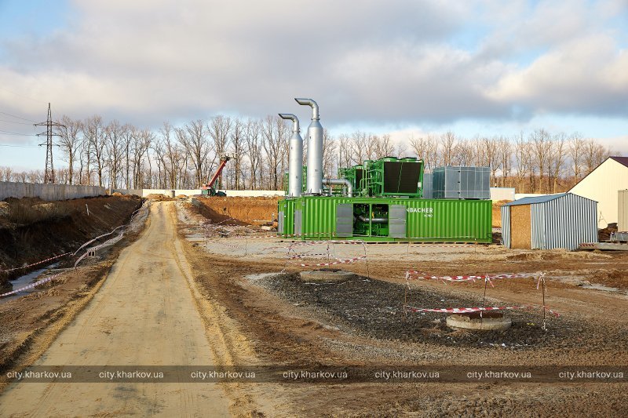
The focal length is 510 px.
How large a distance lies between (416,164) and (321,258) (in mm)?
14960

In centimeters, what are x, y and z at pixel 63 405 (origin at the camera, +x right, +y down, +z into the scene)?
(-289, 228, 586)

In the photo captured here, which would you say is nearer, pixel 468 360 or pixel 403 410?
pixel 403 410

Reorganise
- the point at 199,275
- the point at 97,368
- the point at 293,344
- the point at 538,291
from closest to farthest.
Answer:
the point at 97,368 → the point at 293,344 → the point at 538,291 → the point at 199,275

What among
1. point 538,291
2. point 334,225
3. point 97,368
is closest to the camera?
point 97,368

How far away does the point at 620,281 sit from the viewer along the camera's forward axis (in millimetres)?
16266

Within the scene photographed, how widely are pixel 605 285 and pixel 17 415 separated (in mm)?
16228

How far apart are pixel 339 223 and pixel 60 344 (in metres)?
26.2

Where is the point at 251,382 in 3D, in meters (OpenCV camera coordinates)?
(-0.84, 2.32, 6.78)

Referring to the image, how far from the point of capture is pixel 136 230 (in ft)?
139

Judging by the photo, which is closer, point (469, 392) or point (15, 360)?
point (469, 392)

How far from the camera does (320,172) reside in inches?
1455

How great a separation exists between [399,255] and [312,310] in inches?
631

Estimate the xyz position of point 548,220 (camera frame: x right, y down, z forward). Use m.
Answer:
(12.99, 0.65, 28.08)

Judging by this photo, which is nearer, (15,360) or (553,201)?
(15,360)

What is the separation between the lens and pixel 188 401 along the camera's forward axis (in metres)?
6.04

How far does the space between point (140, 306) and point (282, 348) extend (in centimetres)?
525

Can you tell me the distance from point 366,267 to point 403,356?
13524mm

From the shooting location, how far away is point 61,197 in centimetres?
4625

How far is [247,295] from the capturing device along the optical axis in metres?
14.5

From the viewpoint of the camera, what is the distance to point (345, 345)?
8.90 metres

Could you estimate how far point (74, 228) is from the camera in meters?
32.0

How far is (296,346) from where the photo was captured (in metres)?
8.76
